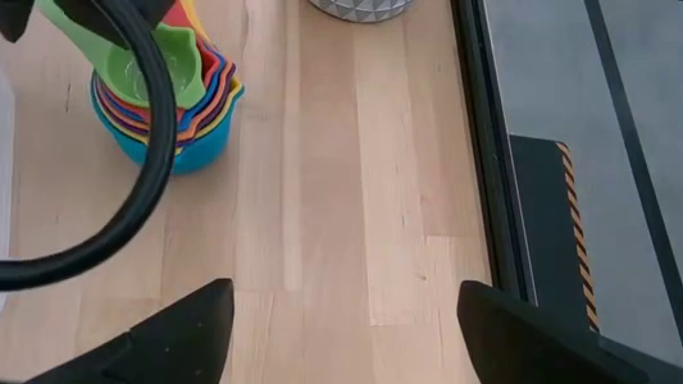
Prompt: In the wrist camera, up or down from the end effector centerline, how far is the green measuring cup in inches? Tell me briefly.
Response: Move 2.4 inches up.

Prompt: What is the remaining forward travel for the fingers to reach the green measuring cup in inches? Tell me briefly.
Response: About 6.1 inches, forward only.

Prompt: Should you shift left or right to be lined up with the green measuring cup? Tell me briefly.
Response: Left.

